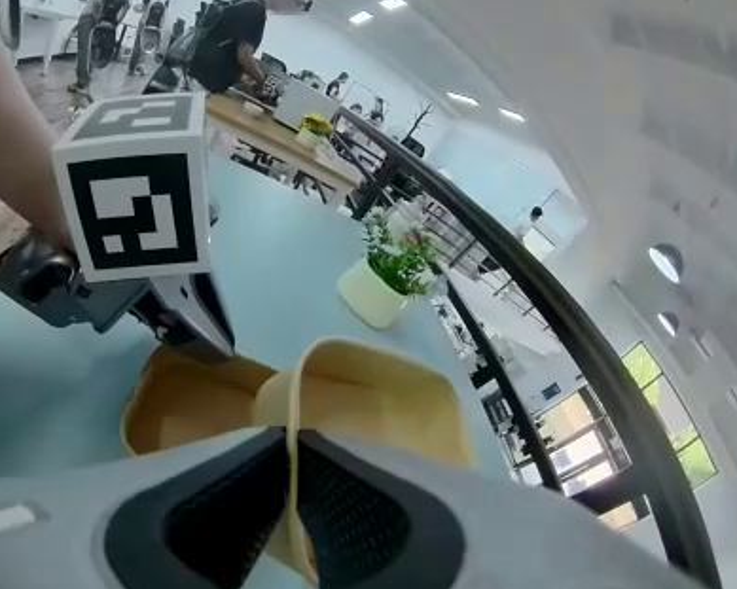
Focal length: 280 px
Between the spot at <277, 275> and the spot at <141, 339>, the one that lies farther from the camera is the spot at <277, 275>.
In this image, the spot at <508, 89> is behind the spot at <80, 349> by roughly 250.7 cm.
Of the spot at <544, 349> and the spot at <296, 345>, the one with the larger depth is the spot at <544, 349>.
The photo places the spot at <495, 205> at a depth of 526.4 cm.
